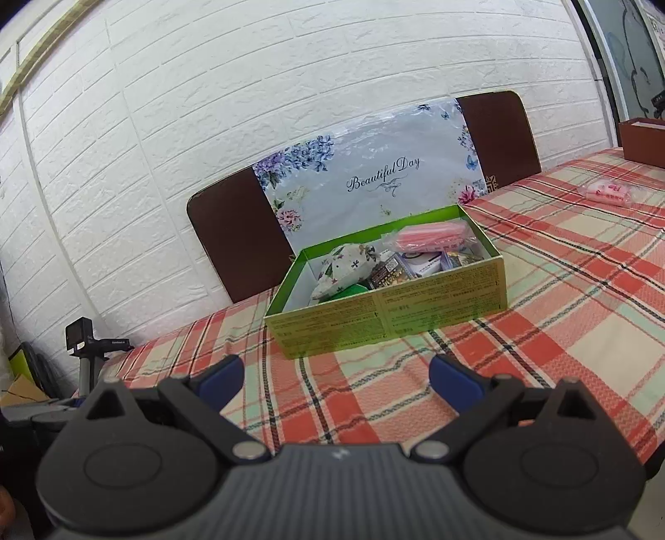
the patterned cloth pouch seen at (347, 266) / the stand seen at (89, 345) distance: 59.6 centimeters.
distance from camera to the stand seen at (89, 345): 50.7 centimeters.
farther from viewpoint the surface at (548, 398) vs the surface at (171, 291): The surface at (171, 291).
more distant: the green box seen at (391, 316) or the surface at (427, 270): The surface at (427, 270).
additional distance the surface at (459, 34) beyond the surface at (237, 375): 40.8 centimeters.
the surface at (505, 252) depth value: 39.9 centimeters.
the patterned cloth pouch seen at (347, 266) camera range: 38.5 centimeters.
